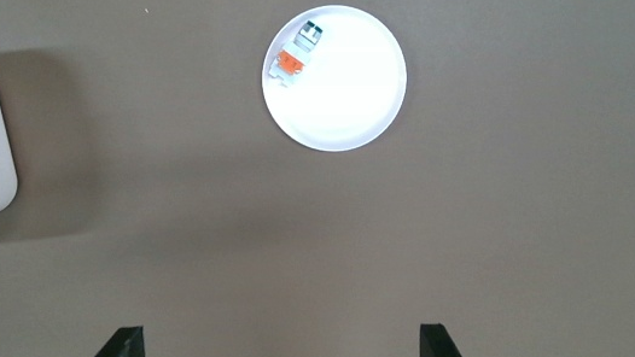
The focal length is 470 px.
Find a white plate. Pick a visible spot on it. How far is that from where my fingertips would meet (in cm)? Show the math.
Where the fingertips would meet: at (282, 334), depth ≈ 16.4 cm
White plate: at (347, 97), depth ≈ 61.1 cm
Ahead = object depth - fingertip depth = 61.1 - 16.4 = 44.7 cm
Right of the fingertips ≈ 5.5 cm
Down from the fingertips ≈ -14.8 cm
Straight-line distance = sqrt(ahead^2 + right^2 + down^2) = sqrt(44.7^2 + 5.5^2 + (-14.8)^2) = 47.4 cm
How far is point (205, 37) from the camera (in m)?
0.607
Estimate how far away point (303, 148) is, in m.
0.630
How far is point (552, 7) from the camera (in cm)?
59.1
